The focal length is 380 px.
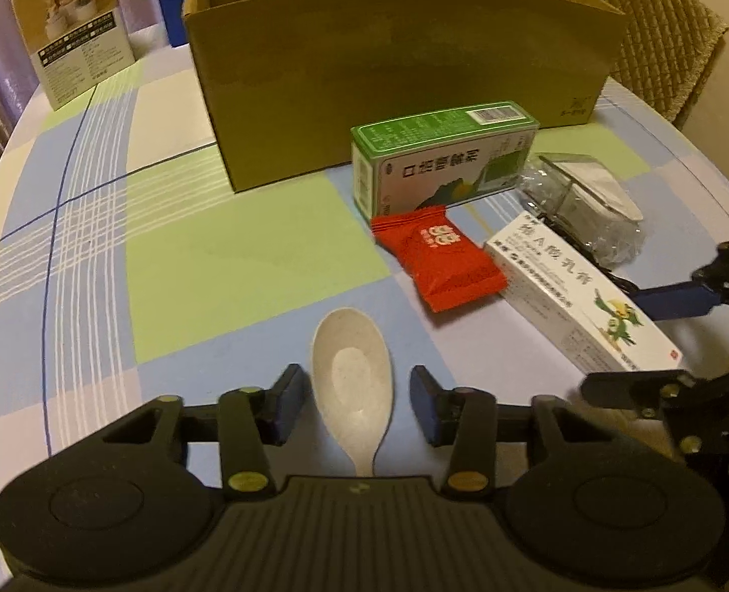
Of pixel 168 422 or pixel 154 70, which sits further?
pixel 154 70

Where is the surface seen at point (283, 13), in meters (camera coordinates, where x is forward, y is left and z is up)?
(0.141, 0.039, 0.137)

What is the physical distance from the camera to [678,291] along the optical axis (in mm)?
136

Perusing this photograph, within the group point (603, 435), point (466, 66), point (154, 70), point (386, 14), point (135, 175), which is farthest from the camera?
point (154, 70)

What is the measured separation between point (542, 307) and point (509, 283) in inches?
0.84

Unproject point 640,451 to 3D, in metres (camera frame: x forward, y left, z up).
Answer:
(0.059, -0.059, -0.034)

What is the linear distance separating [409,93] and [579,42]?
0.506 ft

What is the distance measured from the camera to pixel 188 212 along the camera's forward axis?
0.226 m

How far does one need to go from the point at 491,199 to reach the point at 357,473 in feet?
0.615

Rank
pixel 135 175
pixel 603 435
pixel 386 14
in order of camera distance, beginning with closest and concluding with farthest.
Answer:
pixel 603 435, pixel 386 14, pixel 135 175

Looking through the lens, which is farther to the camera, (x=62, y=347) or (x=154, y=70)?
(x=154, y=70)

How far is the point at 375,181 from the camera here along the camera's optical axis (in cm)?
18.6

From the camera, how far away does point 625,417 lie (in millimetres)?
157

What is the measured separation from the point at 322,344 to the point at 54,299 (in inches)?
7.62

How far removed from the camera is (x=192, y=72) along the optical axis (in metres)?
0.334

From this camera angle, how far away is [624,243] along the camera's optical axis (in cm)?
17.7

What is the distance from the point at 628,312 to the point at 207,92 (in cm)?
24.9

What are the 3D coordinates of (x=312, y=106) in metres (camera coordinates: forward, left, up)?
(0.198, 0.030, 0.111)

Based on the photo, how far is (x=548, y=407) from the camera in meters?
0.088

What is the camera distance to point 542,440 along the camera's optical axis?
0.239ft

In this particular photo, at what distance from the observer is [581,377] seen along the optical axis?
0.171m

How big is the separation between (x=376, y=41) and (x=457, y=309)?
0.505 feet

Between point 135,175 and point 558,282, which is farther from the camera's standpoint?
point 135,175
